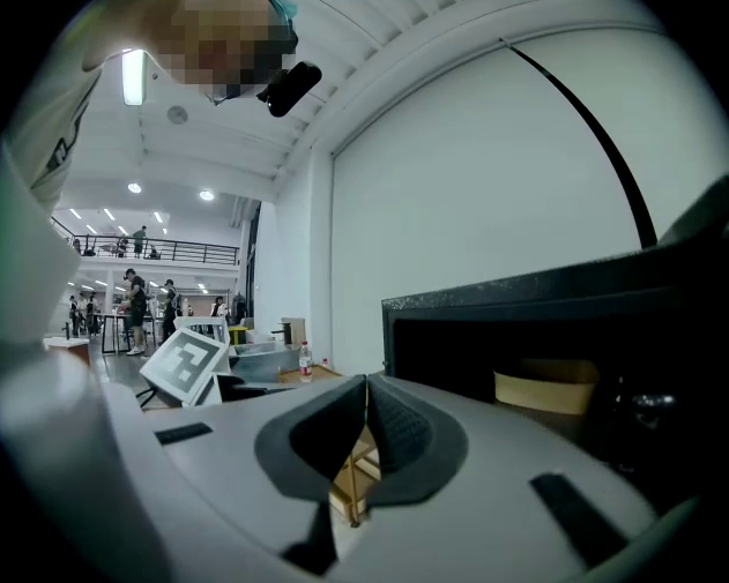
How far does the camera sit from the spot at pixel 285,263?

It's 66.2 in away.

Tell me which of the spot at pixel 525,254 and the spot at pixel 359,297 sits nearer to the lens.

The closer one is the spot at pixel 525,254.

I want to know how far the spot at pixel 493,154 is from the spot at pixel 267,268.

103.4 in

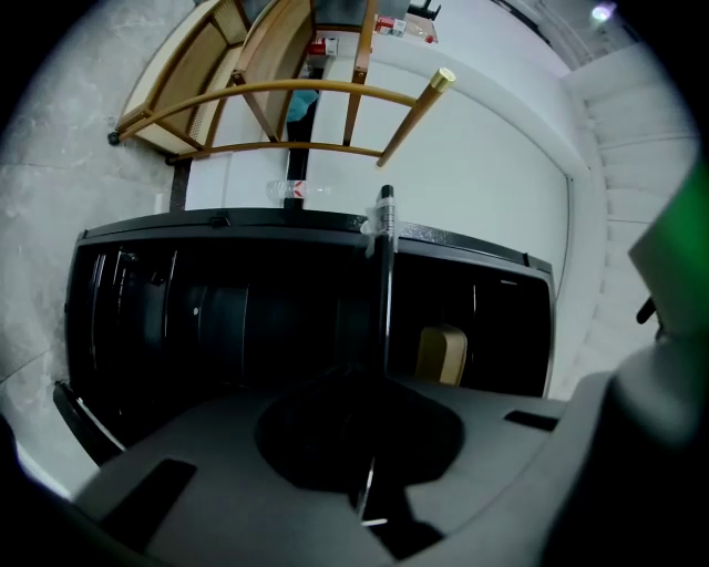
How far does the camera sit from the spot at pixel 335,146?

It's 16.1 in away.

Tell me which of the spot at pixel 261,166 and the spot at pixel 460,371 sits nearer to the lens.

The closer one is the spot at pixel 460,371.

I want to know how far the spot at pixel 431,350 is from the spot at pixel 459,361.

2.3 in

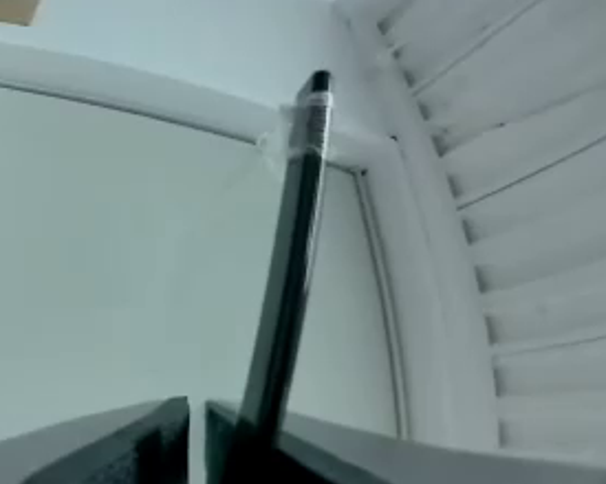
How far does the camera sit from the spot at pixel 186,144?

It's 45.3 in away.

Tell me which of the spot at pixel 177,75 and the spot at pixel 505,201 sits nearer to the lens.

The closer one is the spot at pixel 177,75.

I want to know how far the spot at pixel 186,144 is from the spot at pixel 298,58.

30.1 in

